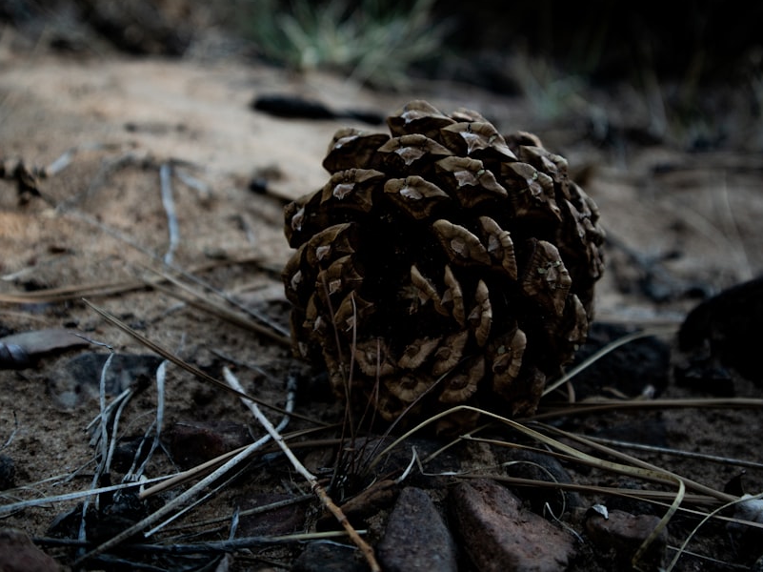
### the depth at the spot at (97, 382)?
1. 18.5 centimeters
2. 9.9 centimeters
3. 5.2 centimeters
1.

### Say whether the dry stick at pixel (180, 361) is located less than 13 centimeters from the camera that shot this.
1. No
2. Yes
1.

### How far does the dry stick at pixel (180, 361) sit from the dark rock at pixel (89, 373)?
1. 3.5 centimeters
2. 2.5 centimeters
2.

